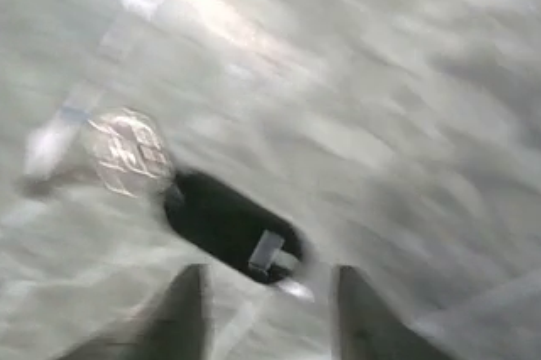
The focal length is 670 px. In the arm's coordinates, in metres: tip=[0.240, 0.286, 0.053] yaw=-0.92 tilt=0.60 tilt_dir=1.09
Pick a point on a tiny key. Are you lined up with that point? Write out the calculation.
Tiny key: at (229, 227)
Where the gripper would land if it went straight down: (316, 214)
Offset right in the picture ≈ -0.027 m
Offset up in the picture ≈ -0.006 m
Picture right, in the arm's axes = (cos(yaw), sin(yaw)) = (cos(-0.92), sin(-0.92)) = (0.606, -0.796)
Picture up, in the arm's axes = (-sin(yaw), cos(yaw)) = (0.796, 0.606)
Move = offset right × picture right + offset up × picture up = -0.027 × (0.606, -0.796) + (-0.006) × (0.796, 0.606) = (-0.021, 0.018) m
Goal = tip + move = (0.240, 0.286) + (-0.021, 0.018) = (0.219, 0.304) m
Distance to move = √((-0.021)² + 0.018²) = 0.028 m
Lined up (within 0.02 m)? 0.028 ≥ 0.02, so no
